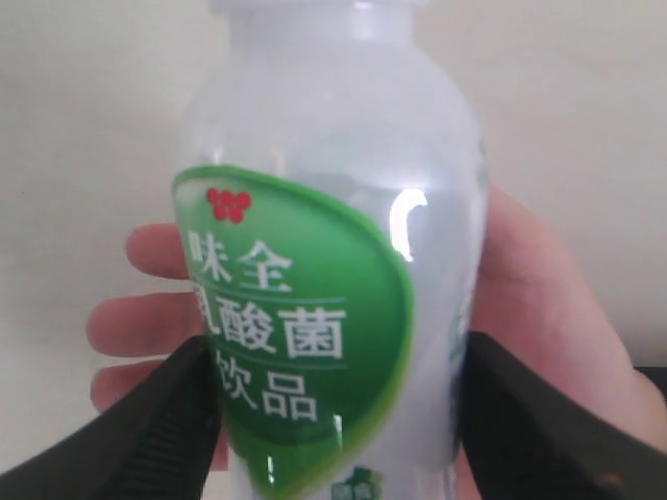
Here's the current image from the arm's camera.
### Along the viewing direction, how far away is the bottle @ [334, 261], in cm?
8.1 cm

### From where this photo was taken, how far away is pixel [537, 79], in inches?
8.5 in

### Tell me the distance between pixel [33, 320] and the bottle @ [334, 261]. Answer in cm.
20.2 cm

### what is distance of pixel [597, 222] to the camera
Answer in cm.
21.9 cm

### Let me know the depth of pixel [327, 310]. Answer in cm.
8.3 cm

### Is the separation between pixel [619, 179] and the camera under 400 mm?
yep

